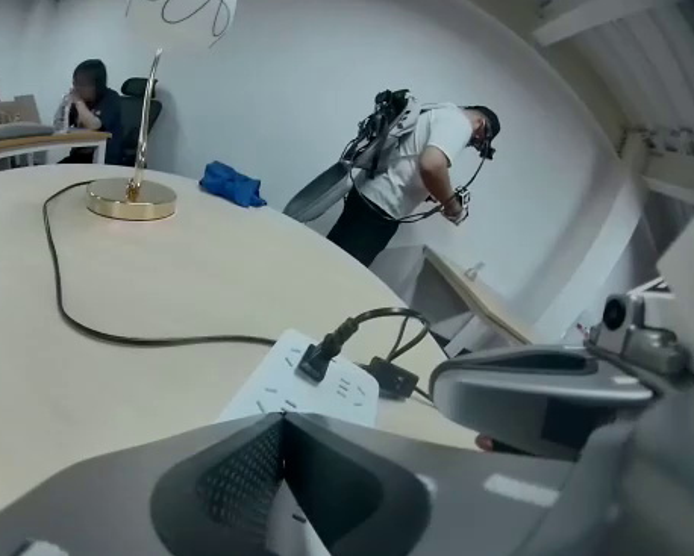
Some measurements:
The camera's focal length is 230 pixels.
### Compute the depth of point (305, 159) in camera coordinates. [centimetres]
The distance from the camera to point (305, 159) is 139 centimetres.

### Camera distance of point (279, 284)? [centimetres]
The camera depth at point (279, 284) is 26 centimetres.

### How far off is point (271, 331) from whoever took this picture? [centimetres]
From the lens, point (271, 331) is about 19 centimetres away.

### What depth does the camera see point (275, 114) at? [centimetres]
The estimated depth of point (275, 114) from the camera is 124 centimetres.

### Report the depth value at point (325, 224). [centimetres]
The camera is separated from point (325, 224) by 157 centimetres.

### Let me know how far beyond point (217, 114) point (447, 297) sits along the viewing direction. [centimetres]
Measured from the camera, point (447, 297) sits behind point (217, 114) by 59 centimetres.

